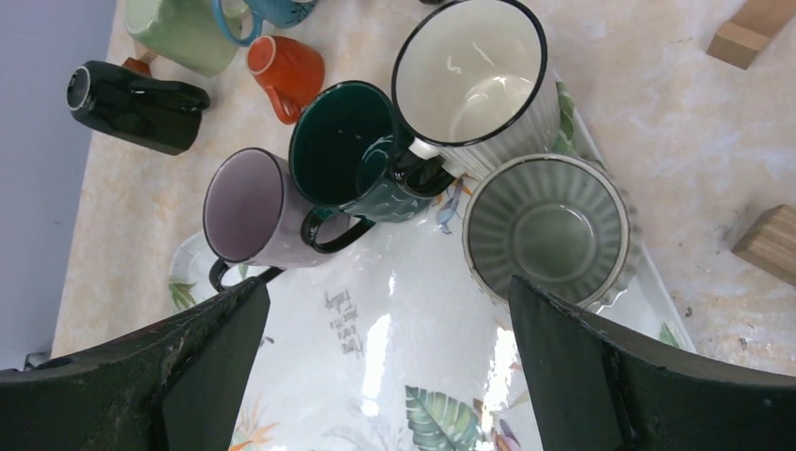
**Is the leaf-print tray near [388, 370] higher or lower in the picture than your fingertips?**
Lower.

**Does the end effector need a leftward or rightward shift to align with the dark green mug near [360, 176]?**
Left.

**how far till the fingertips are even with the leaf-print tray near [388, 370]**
4.4 cm.

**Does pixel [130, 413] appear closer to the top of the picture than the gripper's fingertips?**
No.

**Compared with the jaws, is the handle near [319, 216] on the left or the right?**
Left.

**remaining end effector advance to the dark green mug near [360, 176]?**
17.4 cm.

